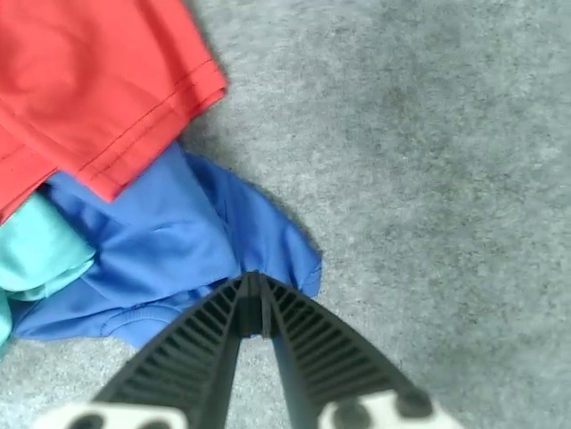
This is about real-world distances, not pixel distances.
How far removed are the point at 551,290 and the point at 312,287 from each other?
0.149 m

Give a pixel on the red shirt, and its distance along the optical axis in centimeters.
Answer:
(90, 80), 19.6 centimeters

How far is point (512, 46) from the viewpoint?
0.237 meters

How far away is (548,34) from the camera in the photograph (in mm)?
235

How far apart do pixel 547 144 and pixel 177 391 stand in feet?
0.828

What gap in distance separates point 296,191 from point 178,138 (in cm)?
8.1

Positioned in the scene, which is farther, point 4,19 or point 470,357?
point 470,357

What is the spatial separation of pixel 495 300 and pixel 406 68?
15.4cm

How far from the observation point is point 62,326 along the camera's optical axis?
25.9 cm

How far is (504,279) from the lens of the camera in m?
0.252

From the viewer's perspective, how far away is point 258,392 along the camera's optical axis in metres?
0.268

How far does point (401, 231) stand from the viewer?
252mm

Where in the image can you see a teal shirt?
[36, 255]

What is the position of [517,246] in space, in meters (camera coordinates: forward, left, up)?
(0.249, -0.144, -0.019)

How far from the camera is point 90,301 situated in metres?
0.253

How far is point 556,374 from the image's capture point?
25.6cm

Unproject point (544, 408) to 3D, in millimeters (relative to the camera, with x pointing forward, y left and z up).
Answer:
(259, -169, -125)

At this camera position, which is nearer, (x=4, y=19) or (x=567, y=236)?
(x=4, y=19)

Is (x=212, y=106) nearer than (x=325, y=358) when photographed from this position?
No

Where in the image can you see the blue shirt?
(179, 242)
